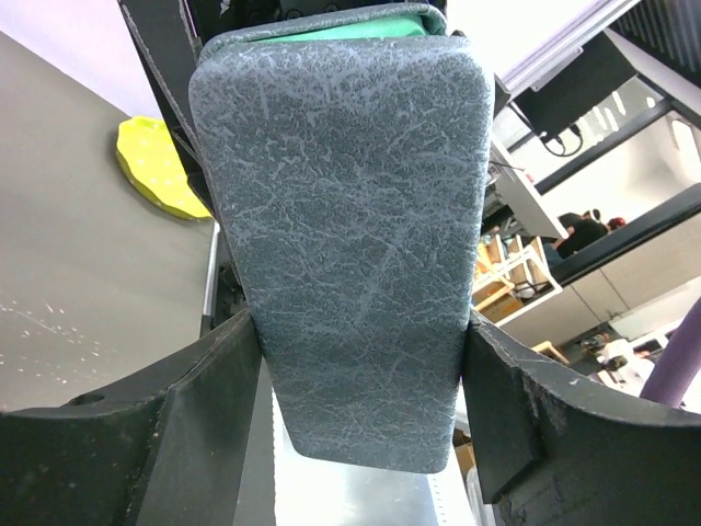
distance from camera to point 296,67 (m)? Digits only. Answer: 0.085
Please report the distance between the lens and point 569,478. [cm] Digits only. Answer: 6.6
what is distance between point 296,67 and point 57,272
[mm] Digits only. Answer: 482
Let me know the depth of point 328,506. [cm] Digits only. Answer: 55.5
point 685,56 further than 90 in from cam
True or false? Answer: true
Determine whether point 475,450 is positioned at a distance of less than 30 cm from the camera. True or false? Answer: true
